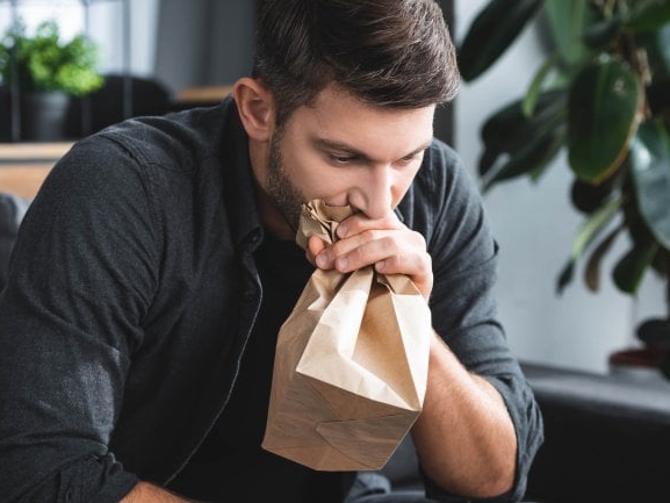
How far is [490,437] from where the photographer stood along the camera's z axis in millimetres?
1234

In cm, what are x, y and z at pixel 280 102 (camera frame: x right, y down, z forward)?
(-6, -15, 113)

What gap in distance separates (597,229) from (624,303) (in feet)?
1.70

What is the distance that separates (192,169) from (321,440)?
1.11ft

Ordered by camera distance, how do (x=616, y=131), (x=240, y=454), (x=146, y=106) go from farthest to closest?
(x=146, y=106) → (x=616, y=131) → (x=240, y=454)

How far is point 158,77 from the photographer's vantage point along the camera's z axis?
3.99 m

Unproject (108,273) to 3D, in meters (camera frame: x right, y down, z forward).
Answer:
(-0.22, 0.02, 1.07)

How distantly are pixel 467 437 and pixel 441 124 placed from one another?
1225 millimetres

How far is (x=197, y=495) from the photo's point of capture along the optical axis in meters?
1.28

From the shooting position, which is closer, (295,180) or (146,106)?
(295,180)

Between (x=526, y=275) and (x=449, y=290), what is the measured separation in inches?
47.5

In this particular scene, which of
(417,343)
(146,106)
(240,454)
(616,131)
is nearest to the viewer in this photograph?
(417,343)

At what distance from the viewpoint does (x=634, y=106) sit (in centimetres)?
186

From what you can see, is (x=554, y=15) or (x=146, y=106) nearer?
(x=554, y=15)

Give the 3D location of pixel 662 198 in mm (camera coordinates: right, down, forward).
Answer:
(545, -89, 1830)

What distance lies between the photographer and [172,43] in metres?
3.94

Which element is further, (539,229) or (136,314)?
(539,229)

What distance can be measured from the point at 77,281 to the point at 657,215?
1.10 metres

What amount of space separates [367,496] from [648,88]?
1.08 m

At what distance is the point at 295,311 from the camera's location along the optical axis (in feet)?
3.35

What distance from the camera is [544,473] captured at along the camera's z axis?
5.54 feet

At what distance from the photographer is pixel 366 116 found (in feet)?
3.52

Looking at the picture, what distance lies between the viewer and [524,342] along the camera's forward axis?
8.24 ft
